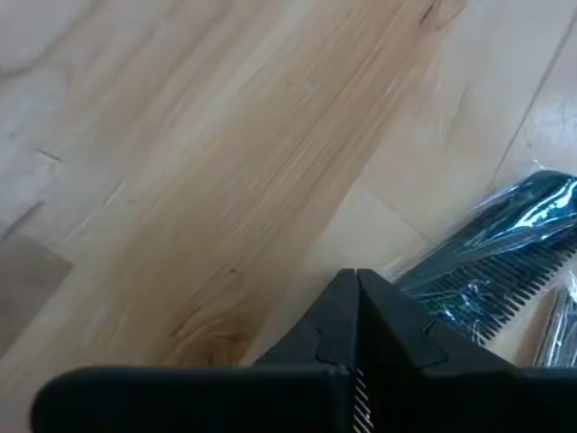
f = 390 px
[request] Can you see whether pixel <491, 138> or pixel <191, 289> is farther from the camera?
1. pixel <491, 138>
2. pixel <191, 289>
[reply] 1
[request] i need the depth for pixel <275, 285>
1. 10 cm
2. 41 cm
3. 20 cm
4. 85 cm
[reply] 1
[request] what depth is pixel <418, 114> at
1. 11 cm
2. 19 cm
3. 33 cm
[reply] 1
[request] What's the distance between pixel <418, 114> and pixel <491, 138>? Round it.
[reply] 3 cm
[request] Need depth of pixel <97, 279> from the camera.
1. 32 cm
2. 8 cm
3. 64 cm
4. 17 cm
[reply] 2
